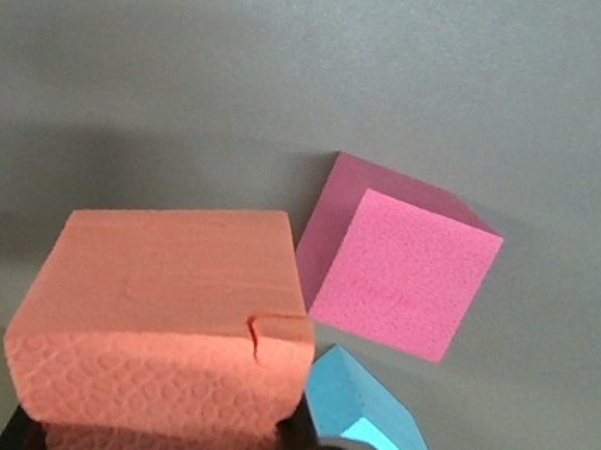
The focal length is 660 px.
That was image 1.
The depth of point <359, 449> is 0.135 m.
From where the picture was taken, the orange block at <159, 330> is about 0.120 m away.
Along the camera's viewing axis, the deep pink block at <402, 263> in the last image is 0.267 m out.
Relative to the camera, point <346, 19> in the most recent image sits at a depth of 0.289 m.
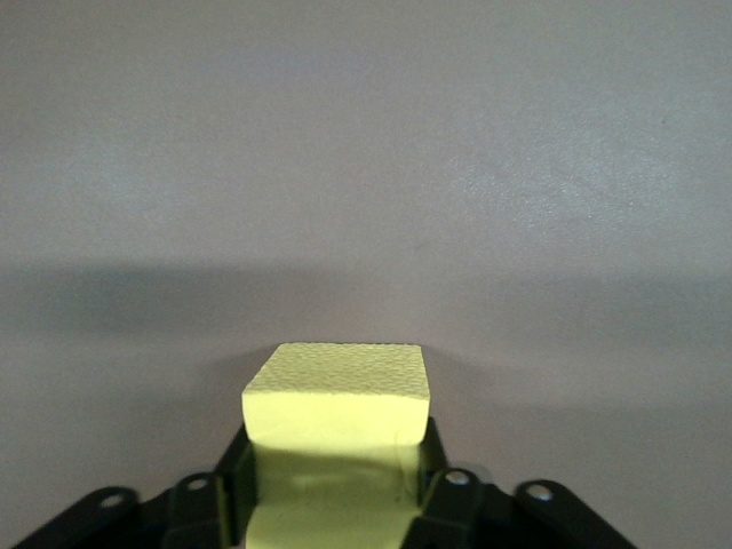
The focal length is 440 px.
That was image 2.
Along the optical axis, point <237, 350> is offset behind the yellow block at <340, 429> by 0.064 m.
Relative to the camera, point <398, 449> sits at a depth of 0.130 m.
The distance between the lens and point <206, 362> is 0.194 m.
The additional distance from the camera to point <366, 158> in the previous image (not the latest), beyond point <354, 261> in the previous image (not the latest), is 0.047 m.
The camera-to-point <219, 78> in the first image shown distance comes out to 0.291 m.
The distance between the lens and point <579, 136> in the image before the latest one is 0.319 m.
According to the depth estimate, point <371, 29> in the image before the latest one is 0.292 m from the camera.
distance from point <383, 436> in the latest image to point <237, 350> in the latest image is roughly 0.090 m
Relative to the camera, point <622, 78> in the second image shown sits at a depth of 0.182 m.
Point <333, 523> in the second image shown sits 0.134 m from the camera.
